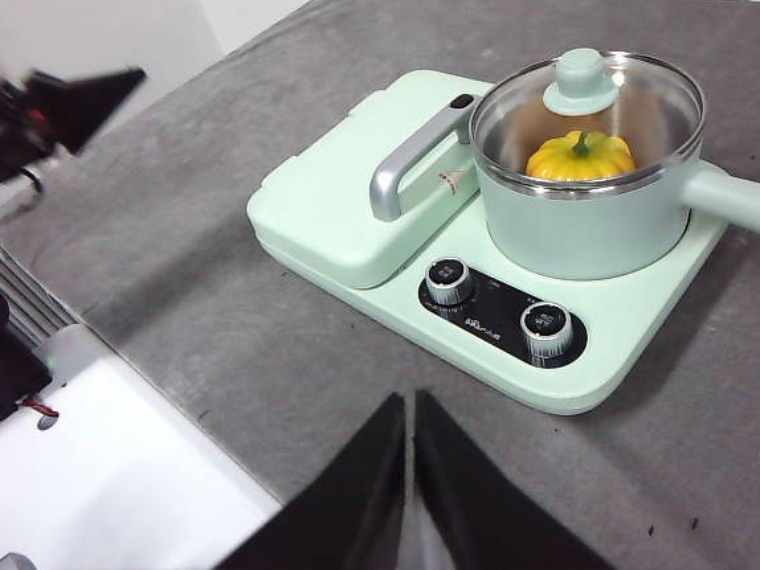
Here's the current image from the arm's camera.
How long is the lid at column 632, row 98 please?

6.1 inches

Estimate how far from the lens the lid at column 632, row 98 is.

17.4 inches

